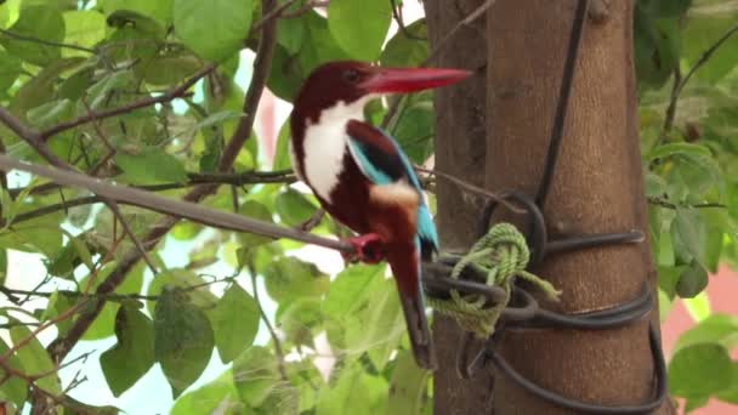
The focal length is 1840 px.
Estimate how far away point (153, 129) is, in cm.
164.7
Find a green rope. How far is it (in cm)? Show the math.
Pixel: (498, 271)
Edges: (459, 324), (522, 236)
Span in pixels = sqrt((522 - 459)**2 + (324 - 236)**2) = 108 px
Actual span ~ 7.4 cm
Distance from the camera = focal length * actual span / span in pixels = 1840 * 7.4 / 108 = 126.1 cm
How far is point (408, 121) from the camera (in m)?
1.661
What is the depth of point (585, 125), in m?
1.317
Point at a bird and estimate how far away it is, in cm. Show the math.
Pixel: (369, 175)
Edges: (335, 63), (430, 369)
Span in pixels = sqrt((430 - 335)**2 + (369 - 63)**2) = 320 px
Actual span ~ 20.7 cm
Distance from the camera = focal length * actual span / span in pixels = 1840 * 20.7 / 320 = 119.0 cm
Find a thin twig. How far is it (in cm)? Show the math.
Pixel: (193, 182)
Edges: (11, 192), (295, 177)
Span in pixels = sqrt((295 - 11)**2 + (192 - 177)**2) = 284 px
Actual span ~ 24.5 cm
Distance from the camera = focal length * actual span / span in pixels = 1840 * 24.5 / 284 = 158.7 cm
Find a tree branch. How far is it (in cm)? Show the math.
Pixel: (128, 107)
Edges: (39, 137), (214, 68)
Span in pixels = sqrt((214 - 39)**2 + (137 - 68)**2) = 188 px
Actual span ~ 14.8 cm
Distance from the camera = focal length * actual span / span in pixels = 1840 * 14.8 / 188 = 144.9 cm
